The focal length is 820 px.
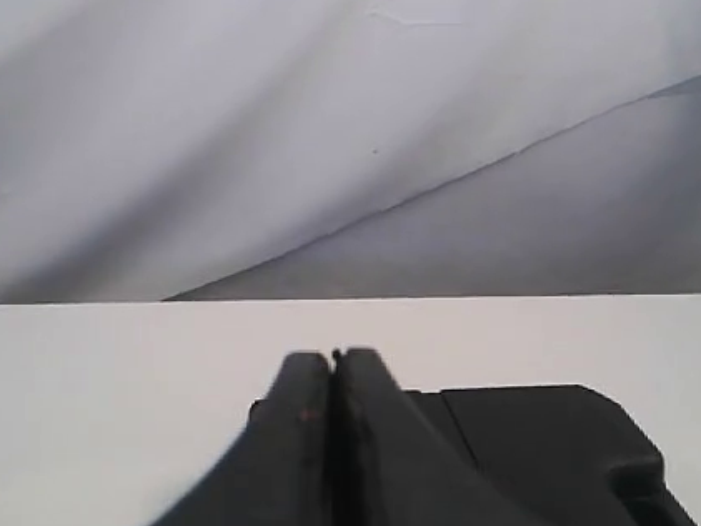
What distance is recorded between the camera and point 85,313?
685 mm

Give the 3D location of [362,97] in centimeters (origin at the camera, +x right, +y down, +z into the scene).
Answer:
(1.3, -19.0, 93.2)

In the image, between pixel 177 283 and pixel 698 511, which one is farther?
pixel 177 283

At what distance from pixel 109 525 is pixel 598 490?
0.26 meters

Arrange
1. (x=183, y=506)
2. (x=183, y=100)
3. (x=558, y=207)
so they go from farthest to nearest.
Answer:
(x=558, y=207), (x=183, y=100), (x=183, y=506)

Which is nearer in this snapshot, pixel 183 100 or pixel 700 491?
pixel 700 491

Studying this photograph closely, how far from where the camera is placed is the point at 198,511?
0.07 m

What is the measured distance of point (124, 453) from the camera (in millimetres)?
508

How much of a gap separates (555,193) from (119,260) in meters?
0.54

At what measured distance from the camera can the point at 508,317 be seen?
2.327 ft

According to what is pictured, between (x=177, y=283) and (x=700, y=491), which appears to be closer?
(x=700, y=491)

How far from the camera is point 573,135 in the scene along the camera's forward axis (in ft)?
3.27

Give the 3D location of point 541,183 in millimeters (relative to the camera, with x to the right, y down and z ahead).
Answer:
(235, -98, 1015)

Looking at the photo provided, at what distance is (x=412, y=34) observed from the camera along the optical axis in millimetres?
917

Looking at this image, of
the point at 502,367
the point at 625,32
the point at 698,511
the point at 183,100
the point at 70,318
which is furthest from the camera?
the point at 625,32

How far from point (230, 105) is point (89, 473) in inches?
20.32

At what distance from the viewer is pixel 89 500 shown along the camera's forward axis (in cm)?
46.8

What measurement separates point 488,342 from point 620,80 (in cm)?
47.0

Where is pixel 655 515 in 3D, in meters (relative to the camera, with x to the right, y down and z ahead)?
(0.143, 0.118, 0.400)

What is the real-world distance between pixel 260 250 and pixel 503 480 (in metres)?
0.60

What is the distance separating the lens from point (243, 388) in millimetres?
584

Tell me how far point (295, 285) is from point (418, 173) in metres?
0.20

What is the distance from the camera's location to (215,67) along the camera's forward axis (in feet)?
2.92
